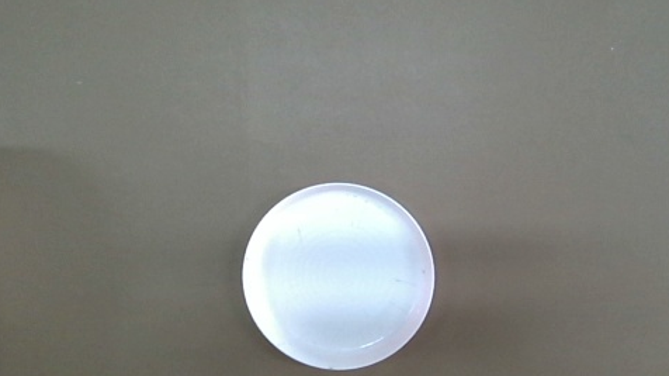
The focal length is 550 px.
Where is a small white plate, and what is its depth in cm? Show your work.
Position in the image: (339, 265)
Opposite edges: (243, 276), (433, 276)
Size in the image = 433 - 243 = 190 px
True size ≈ 18.5 cm
Depth = focal length · true size / size in the image = 550 · 18.5 / 190 = 53.6 cm
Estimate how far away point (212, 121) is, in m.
0.521
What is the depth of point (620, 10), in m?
0.513
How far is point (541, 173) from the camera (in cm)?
53.4
